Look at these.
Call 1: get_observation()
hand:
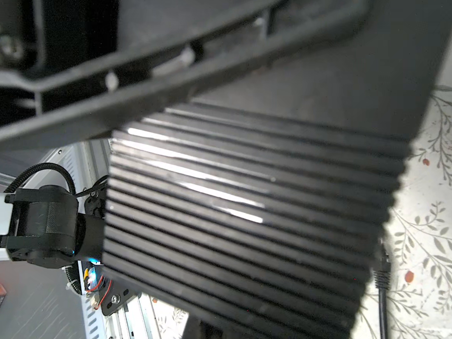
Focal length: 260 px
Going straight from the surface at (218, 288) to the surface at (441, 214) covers 0.259 m.
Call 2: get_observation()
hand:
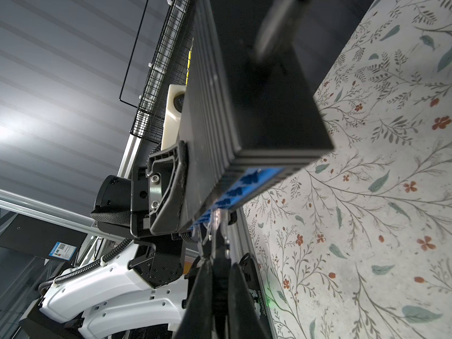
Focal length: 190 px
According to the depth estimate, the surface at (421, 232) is 0.216 m from the camera.
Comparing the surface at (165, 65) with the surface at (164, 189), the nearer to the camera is the surface at (164, 189).
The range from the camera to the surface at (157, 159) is 0.159 m.
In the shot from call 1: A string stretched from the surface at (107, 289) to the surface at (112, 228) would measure 0.374 m.
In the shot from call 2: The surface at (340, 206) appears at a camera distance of 0.313 m.
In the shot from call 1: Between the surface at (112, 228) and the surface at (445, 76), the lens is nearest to the surface at (112, 228).
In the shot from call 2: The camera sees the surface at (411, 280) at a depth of 0.210 m.
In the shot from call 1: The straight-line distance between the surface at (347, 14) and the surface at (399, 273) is 0.259 m.
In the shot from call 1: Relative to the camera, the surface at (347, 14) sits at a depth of 0.045 m.
